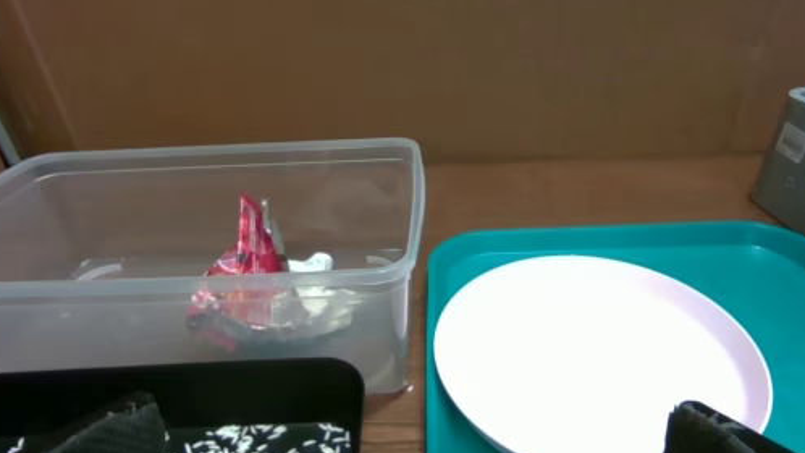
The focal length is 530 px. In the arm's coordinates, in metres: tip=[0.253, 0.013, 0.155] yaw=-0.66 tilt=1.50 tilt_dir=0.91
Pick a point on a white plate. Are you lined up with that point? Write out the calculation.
White plate: at (582, 340)
Where the gripper would land if lowered vertically: below the image
Gap right in the image ≈ 0.102 m
Gap up in the image ≈ 0.195 m
Image right, in the arm's axes = (cos(yaw), sin(yaw)) = (cos(-0.66), sin(-0.66)) = (0.790, -0.613)
Image up, in the arm's axes = (-sin(yaw), cos(yaw)) = (0.613, 0.790)
Move = gap right × image right + gap up × image up = 0.102 × (0.790, -0.613) + 0.195 × (0.613, 0.790) = (0.200, 0.092) m
Goal = tip + move = (0.253, 0.013) + (0.200, 0.092) = (0.453, 0.105) m
Length of the move = √(0.200² + 0.092²) = 0.220 m
Lined up (within 0.02 m)? 0.220 ≥ 0.02, so no
